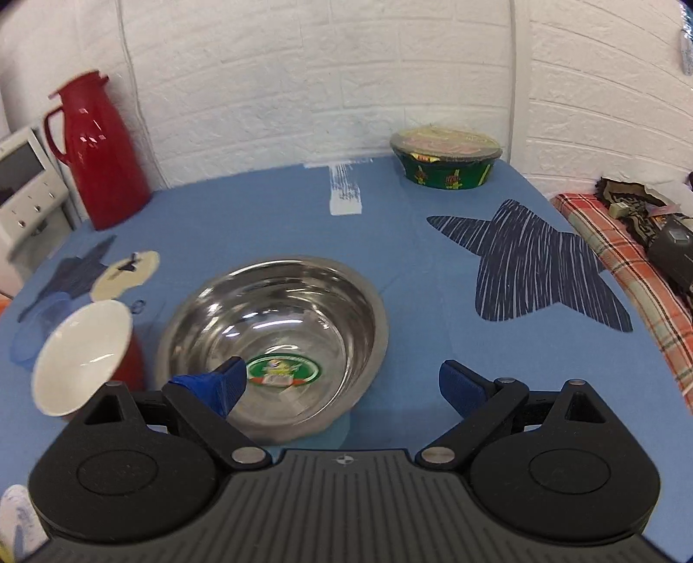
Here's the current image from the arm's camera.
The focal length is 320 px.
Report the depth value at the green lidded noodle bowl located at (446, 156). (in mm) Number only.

376

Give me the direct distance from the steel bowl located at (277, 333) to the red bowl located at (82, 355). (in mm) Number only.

187

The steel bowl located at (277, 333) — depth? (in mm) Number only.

216

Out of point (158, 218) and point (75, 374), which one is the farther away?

point (158, 218)

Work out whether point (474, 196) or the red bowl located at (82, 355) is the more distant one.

point (474, 196)

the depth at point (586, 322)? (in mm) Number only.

213

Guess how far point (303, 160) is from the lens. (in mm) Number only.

547

